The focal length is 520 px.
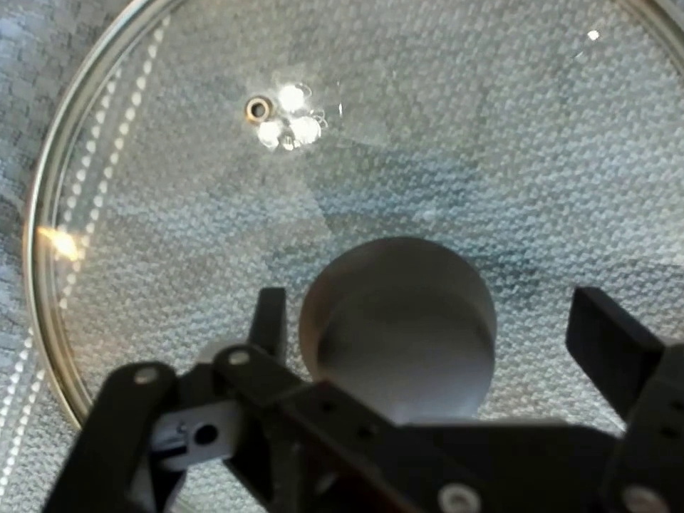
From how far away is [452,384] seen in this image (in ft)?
0.48

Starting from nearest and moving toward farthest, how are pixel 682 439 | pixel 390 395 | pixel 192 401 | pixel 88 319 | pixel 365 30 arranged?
pixel 682 439 < pixel 192 401 < pixel 390 395 < pixel 365 30 < pixel 88 319

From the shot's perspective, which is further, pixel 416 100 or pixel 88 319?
pixel 88 319

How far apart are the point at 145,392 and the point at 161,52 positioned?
0.12m

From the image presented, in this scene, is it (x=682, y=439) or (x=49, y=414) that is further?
(x=49, y=414)

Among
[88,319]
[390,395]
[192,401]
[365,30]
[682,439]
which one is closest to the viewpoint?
[682,439]

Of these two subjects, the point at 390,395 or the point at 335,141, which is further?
the point at 335,141

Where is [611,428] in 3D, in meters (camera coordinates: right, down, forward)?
(0.110, 0.071, 0.216)

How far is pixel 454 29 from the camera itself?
0.565 ft

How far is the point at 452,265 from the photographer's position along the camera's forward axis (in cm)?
16.2

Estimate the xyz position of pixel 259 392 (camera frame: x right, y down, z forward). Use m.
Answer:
(-0.016, 0.027, 0.102)

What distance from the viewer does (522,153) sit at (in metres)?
0.18

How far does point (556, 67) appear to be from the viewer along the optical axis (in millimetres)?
176

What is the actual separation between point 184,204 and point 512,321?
13.1cm

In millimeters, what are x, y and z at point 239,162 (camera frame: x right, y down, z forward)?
(-36, -33, 183)

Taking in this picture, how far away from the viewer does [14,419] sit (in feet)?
0.69

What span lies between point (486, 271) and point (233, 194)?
3.84 inches

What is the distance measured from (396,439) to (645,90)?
159 mm

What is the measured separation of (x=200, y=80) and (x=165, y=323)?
0.297 ft

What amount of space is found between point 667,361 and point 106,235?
0.18 metres

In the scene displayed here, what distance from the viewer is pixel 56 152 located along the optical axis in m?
0.18

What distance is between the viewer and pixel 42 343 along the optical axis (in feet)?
0.64

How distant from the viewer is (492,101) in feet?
0.59
